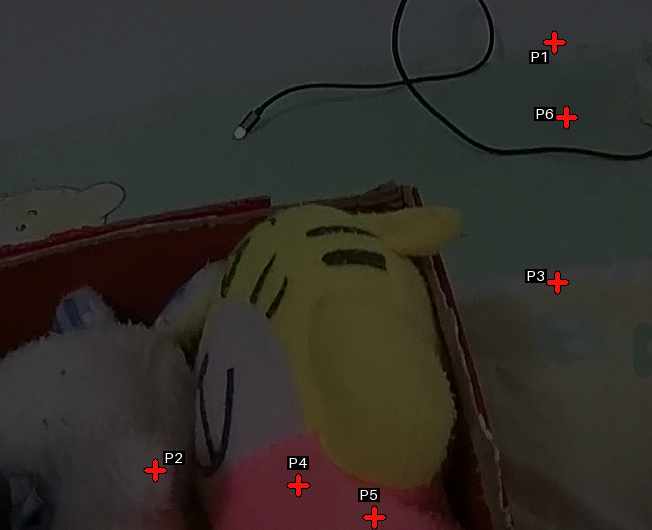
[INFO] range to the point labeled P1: 63.4 centimeters
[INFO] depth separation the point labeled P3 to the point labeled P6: 13.7 centimeters
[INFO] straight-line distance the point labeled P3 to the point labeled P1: 31.6 centimeters
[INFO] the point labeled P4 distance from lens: 18.2 centimeters
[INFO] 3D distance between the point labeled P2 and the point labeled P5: 5.6 centimeters
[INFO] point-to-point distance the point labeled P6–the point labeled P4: 45.0 centimeters
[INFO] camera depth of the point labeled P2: 17.9 centimeters
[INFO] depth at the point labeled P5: 16.9 centimeters
